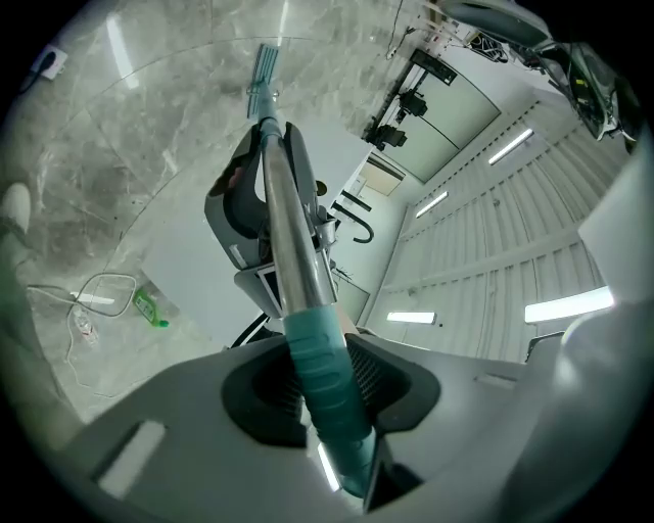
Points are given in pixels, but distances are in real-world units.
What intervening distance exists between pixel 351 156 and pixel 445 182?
5.093 metres

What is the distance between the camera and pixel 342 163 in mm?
865

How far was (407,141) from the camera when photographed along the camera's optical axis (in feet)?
12.635

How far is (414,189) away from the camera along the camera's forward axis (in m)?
4.965

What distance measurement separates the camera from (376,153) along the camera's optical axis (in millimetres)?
4576

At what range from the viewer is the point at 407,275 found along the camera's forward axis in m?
3.682

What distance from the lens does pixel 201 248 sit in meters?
0.539

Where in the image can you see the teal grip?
(329,392)

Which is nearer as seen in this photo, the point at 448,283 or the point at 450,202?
the point at 448,283

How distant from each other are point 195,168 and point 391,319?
346.4 cm

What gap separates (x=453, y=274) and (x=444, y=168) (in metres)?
4.250

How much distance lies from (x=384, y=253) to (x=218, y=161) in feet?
15.075

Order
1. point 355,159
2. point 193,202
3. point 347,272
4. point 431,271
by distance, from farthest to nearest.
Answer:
point 347,272, point 431,271, point 355,159, point 193,202

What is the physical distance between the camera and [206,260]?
1.760 ft

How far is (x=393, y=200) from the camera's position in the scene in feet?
16.909

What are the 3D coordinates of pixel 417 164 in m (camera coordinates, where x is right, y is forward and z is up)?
(3.116, 4.433, 3.338)

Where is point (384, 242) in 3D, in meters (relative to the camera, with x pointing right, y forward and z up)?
(1.775, 4.647, 0.559)

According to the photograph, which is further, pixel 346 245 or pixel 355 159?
pixel 346 245
